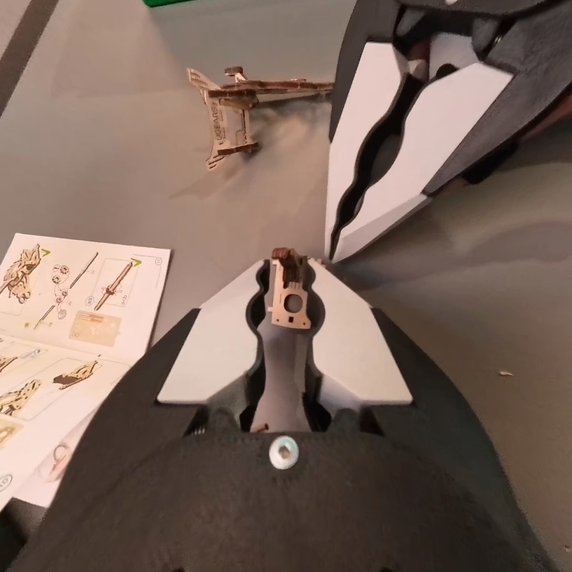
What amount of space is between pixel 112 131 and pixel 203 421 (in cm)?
28.3

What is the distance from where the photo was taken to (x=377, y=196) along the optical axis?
0.115 metres

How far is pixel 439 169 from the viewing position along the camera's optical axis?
9.5 cm

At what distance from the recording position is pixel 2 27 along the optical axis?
293mm

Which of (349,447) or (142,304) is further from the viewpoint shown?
(142,304)

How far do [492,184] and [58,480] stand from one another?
32.7 cm

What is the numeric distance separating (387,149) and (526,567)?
154mm

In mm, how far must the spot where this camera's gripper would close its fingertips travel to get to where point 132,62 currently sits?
272

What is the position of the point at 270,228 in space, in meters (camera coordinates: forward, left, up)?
(0.178, 0.011, 0.043)

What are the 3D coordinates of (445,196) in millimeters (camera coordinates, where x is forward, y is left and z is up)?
(158, -105, 59)

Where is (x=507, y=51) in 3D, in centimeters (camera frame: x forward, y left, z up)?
(7.6, -7.0, 7.4)

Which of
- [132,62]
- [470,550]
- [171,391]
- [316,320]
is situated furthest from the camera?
[132,62]

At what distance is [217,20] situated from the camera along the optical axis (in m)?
0.227

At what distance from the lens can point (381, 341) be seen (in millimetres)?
80

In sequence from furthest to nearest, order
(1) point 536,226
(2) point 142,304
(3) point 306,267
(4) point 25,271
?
(4) point 25,271 → (2) point 142,304 → (1) point 536,226 → (3) point 306,267

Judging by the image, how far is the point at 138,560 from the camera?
0.037 m

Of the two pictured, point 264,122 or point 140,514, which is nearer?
point 140,514

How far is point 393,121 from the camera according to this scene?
11.1 cm

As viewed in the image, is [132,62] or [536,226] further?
[132,62]

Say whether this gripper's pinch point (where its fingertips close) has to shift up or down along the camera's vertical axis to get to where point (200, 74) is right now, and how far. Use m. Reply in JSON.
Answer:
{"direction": "up", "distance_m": 0.114}

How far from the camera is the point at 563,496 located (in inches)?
4.72

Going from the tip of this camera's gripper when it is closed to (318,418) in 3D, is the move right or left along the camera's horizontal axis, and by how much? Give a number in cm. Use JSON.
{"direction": "right", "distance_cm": 2.0}

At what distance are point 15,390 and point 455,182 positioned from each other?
27.8 cm

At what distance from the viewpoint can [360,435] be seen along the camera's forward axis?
2.04 inches

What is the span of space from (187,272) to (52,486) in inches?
5.98

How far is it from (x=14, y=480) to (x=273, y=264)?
0.167 meters

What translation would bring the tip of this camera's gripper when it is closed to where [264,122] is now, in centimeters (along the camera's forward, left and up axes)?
(4.5, 1.8, 11.8)
